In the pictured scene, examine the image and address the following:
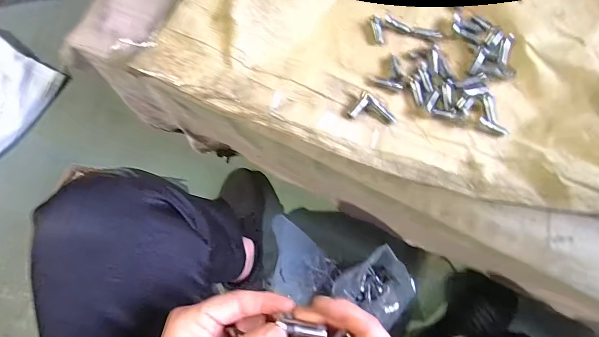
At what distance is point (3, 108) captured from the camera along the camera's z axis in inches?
29.27

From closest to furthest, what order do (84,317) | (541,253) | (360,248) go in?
(84,317) < (541,253) < (360,248)

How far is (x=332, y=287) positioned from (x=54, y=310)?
0.464 m

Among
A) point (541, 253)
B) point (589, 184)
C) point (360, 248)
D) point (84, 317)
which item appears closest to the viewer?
point (84, 317)

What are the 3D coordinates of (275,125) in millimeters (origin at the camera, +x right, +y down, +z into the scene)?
(-28, -51, 402)

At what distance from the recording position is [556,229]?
0.386 m

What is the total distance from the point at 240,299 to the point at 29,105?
31.03 inches

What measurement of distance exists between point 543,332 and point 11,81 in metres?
1.242

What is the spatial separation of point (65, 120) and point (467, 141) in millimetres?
811

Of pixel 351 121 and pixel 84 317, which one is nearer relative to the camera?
pixel 84 317

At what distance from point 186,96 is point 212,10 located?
111mm

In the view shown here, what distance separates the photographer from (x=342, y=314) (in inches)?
9.01

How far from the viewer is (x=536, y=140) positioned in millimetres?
397

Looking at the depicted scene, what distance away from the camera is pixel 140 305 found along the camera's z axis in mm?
269

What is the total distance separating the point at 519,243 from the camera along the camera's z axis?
402 millimetres

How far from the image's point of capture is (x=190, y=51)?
41.9cm

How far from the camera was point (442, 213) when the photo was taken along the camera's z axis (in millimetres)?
410

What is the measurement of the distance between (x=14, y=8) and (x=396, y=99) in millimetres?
988

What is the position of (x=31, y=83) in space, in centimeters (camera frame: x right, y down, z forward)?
(-59.6, -18.9, 75.7)

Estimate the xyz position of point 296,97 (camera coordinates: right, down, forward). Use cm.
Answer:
(-0.4, -8.6, 40.8)

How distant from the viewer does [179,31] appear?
426mm

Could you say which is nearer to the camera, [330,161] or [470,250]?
[330,161]

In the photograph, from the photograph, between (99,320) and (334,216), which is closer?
(99,320)
